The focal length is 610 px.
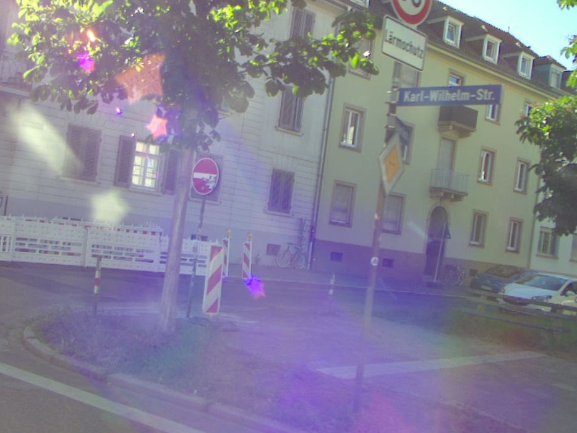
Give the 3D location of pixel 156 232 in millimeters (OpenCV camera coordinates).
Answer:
(-4100, 467, 18421)

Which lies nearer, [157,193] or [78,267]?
[78,267]

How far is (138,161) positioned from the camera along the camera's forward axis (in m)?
21.3

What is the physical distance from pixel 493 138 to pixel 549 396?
28.9 metres

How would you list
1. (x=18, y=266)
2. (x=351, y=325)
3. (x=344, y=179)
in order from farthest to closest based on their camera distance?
(x=344, y=179), (x=18, y=266), (x=351, y=325)

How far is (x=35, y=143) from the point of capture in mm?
18228

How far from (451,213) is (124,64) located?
2839 centimetres

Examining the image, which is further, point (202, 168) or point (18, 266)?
point (18, 266)

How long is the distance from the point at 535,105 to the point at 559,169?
50.3 inches

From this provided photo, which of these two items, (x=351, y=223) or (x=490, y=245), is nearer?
(x=351, y=223)

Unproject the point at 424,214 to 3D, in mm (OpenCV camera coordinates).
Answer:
(6525, -84, 31929)

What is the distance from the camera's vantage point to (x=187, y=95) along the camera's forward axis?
5896 mm

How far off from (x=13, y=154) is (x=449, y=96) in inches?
632

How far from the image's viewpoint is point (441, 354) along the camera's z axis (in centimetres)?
979

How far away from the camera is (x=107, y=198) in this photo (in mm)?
20055

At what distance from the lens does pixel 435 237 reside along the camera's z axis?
33.7 meters

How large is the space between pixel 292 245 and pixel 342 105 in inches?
253

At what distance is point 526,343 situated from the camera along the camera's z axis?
1198 centimetres

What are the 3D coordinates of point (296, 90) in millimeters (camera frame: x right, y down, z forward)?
(66, -1391, 7142)

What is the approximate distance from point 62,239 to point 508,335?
32.5ft

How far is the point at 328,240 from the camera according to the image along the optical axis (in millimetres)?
27718

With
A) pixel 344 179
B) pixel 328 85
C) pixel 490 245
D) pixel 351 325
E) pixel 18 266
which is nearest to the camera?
pixel 328 85

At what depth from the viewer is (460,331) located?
12.6 metres
